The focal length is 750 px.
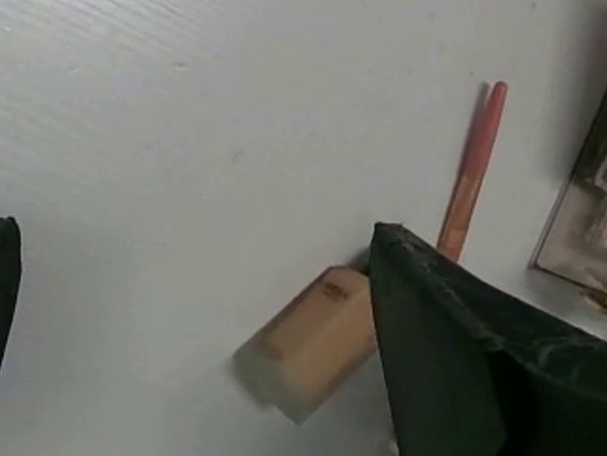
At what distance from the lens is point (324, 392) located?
1.132 feet

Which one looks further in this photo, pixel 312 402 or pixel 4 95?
pixel 312 402

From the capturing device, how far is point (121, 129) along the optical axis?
291 mm

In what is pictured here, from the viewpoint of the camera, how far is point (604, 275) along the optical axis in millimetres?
453

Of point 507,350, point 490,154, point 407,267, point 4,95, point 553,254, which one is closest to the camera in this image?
point 507,350

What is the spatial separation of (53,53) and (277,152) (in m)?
0.11

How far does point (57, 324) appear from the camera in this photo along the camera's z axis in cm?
29.9

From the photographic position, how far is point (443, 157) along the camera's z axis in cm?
39.0

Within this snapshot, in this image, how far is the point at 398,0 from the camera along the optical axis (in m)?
0.35

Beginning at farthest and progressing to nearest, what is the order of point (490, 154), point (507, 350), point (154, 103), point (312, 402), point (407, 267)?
point (490, 154) > point (312, 402) > point (154, 103) > point (407, 267) > point (507, 350)

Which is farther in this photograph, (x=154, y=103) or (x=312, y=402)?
(x=312, y=402)

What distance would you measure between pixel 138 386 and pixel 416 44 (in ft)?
0.68

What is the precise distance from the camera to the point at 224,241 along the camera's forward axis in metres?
0.33

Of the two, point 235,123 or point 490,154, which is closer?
point 235,123

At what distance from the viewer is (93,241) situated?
0.30m

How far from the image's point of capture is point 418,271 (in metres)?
0.12

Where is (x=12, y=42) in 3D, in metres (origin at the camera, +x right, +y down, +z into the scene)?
(-0.107, -0.068, 0.258)

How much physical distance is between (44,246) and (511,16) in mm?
262

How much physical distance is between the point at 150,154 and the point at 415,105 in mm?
140

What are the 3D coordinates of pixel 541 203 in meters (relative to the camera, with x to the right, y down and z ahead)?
(0.135, -0.015, 0.442)

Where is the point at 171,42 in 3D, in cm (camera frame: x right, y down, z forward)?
(-5.3, -7.5, 29.2)

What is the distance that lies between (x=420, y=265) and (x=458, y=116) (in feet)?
0.93

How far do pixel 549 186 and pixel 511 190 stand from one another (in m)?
0.03
